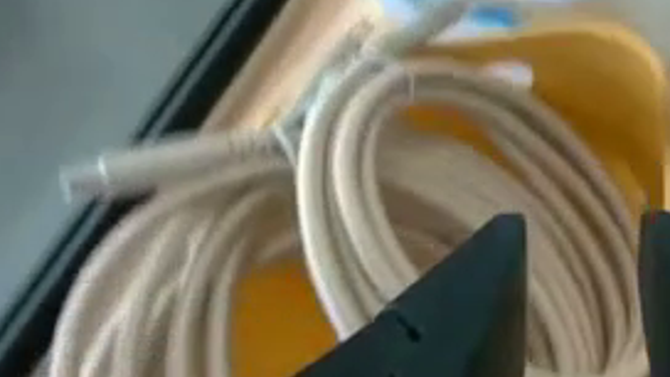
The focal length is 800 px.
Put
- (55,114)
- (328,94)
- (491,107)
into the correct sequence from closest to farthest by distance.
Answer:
1. (328,94)
2. (491,107)
3. (55,114)

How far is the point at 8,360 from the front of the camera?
1.325 feet

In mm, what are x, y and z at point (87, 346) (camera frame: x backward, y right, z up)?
(-218, -59, -38)

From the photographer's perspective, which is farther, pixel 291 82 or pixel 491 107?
pixel 291 82

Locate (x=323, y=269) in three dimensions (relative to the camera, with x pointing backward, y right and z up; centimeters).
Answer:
(-19.3, -0.2, -1.9)

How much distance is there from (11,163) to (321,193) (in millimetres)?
1986

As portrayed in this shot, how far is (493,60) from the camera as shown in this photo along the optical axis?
26.4 cm

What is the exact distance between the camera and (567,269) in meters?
0.24

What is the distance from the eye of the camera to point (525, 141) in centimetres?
26.7

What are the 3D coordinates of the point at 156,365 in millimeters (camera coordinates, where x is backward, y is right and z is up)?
(-223, -44, -45)

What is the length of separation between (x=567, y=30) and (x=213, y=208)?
4.76 inches

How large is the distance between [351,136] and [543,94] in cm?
8.9

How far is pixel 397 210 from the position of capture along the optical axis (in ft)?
0.82

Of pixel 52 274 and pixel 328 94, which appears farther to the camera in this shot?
pixel 52 274

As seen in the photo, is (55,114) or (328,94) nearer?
(328,94)

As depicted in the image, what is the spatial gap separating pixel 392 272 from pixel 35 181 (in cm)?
190.7

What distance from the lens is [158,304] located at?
22.7 centimetres

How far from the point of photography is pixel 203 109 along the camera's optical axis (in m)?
0.44

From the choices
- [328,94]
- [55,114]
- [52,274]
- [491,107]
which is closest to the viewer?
[328,94]

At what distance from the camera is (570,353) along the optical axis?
225 mm

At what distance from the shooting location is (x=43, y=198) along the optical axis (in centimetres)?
192.8

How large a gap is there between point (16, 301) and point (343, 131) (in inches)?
10.05

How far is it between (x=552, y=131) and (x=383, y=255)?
104mm
